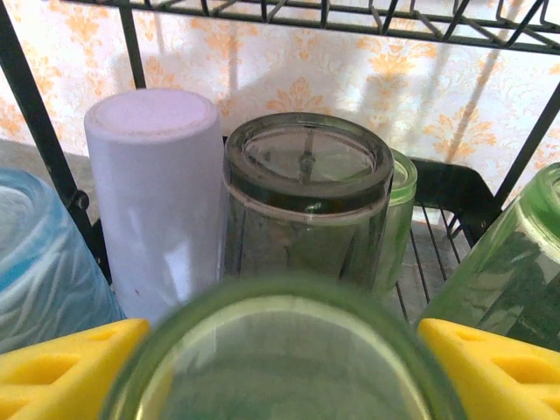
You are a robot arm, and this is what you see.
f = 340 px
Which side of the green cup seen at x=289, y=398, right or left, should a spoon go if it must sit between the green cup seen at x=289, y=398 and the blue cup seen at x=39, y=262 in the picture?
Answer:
Left.
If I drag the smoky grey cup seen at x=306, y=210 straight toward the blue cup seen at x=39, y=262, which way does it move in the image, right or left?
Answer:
Left.
